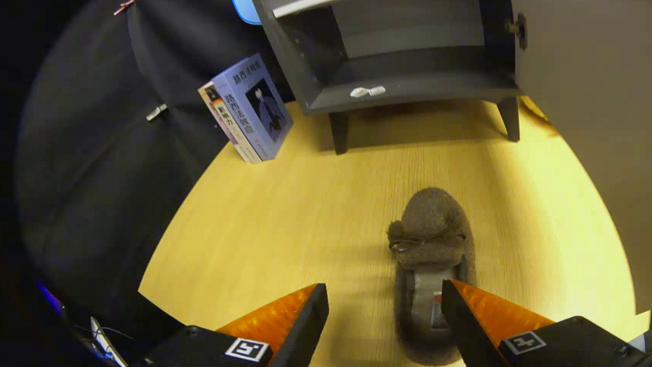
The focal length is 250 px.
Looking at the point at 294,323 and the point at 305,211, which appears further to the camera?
the point at 305,211

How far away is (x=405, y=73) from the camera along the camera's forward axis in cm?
39.2

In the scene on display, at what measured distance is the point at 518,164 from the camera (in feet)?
1.003

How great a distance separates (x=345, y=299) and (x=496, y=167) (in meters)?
0.310

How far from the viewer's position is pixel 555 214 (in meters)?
0.224

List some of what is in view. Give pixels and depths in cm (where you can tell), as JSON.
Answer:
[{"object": "wooden counter", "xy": [268, 219], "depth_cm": 42.0}, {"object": "shoe cabinet", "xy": [391, 12], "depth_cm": 45.3}, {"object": "book", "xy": [247, 108], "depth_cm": 47.4}, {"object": "black cloth wall", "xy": [93, 151]}]

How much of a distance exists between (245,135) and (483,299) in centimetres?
51.7

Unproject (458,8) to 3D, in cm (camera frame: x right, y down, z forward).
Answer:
(27.4, -47.7, 38.7)

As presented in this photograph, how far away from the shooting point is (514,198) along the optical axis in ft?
0.889

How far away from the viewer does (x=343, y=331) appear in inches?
9.58

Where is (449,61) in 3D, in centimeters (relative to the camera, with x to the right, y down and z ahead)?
(22.4, -27.6, 39.1)

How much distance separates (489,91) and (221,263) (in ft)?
1.706

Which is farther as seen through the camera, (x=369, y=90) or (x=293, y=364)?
(x=369, y=90)

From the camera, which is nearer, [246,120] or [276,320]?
[276,320]

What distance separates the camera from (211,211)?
0.502 m

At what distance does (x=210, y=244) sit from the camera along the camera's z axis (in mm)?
429

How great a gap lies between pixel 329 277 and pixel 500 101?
40.9 cm

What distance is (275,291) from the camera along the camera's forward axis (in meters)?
0.312
